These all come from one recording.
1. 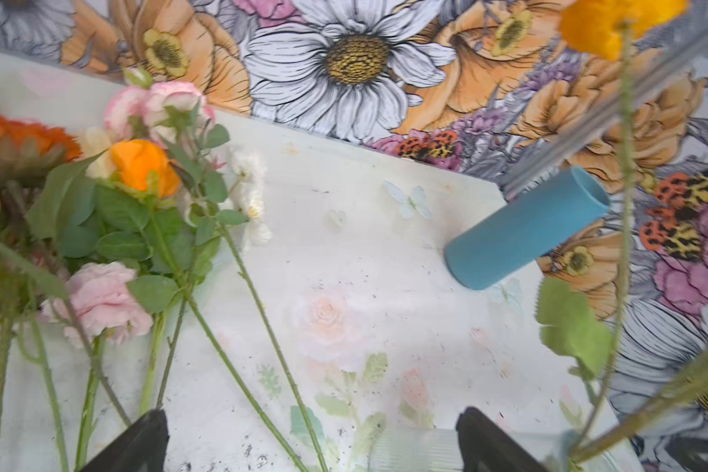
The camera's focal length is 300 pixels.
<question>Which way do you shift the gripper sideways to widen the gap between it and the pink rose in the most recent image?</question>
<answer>right</answer>
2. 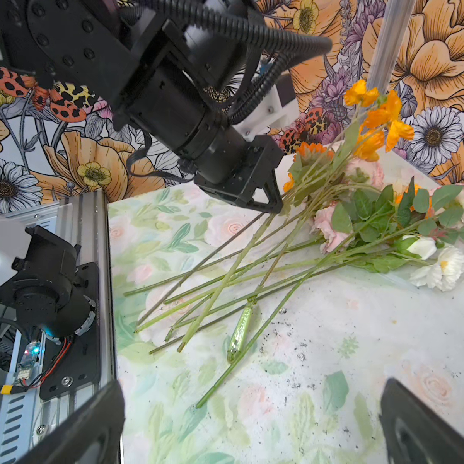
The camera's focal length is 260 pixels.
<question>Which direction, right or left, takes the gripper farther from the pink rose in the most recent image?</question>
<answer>left</answer>
